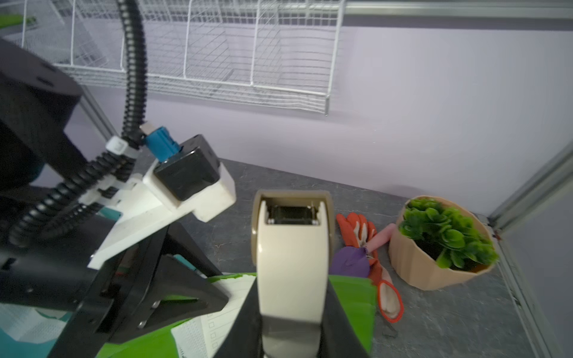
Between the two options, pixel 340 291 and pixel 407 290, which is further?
pixel 407 290

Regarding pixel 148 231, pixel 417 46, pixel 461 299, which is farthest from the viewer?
pixel 461 299

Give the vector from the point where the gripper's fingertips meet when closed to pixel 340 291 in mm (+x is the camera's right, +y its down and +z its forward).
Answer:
(40, 35, 61)

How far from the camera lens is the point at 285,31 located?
0.38 metres

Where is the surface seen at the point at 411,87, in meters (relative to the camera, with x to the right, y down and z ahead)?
(0.237, -0.155, 0.386)

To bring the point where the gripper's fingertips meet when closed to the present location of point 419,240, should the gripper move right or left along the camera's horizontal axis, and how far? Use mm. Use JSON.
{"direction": "right", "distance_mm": 219}

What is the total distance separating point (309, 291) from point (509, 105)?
0.52 metres

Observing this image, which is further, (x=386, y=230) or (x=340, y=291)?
(x=386, y=230)

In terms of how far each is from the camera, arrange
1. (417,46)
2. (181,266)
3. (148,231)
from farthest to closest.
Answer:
(417,46)
(181,266)
(148,231)

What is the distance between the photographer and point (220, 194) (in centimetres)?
12.1

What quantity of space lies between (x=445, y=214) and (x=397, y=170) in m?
0.20

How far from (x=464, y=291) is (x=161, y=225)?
525 millimetres

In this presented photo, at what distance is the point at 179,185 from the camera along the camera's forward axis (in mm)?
117

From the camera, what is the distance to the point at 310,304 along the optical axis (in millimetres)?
67

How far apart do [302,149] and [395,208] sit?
0.28 metres

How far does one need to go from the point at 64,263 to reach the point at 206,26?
443 millimetres

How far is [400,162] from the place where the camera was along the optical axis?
19.16 inches

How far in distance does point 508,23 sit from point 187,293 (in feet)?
1.69

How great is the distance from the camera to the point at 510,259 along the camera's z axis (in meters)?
0.45

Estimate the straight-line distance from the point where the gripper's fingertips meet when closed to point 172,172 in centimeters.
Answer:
8.6

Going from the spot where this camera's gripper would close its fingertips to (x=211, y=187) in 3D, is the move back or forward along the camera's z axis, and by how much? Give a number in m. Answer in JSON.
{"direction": "forward", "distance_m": 0.025}

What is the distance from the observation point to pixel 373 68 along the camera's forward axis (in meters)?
0.38

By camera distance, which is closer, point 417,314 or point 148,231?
point 148,231

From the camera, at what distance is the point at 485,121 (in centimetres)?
39.0

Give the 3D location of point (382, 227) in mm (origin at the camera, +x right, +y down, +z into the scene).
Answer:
(224, 117, 474)

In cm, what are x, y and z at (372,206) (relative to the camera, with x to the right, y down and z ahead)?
(21.5, 7.8, 51.5)

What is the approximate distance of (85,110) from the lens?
620mm
